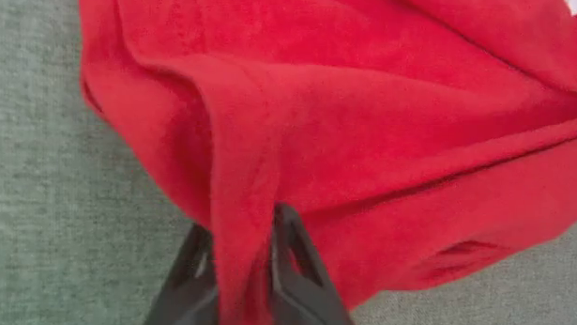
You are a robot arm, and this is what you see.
Query: What's the range from the camera to pixel column 67, row 279, in inches? Round it.
Result: 4 inches
Query: What's the range from the camera to pixel column 29, row 202, in inches? Round it.
Result: 4 inches
Query: What's the range from the camera to pixel column 98, row 249, in inches? Round it.
Result: 4 inches
Query: What's the range from the camera to pixel column 508, row 80, in inches? Round it.
Result: 7 inches
Query: What's the range from the camera to pixel column 68, row 113, in inches? Round it.
Result: 4 inches
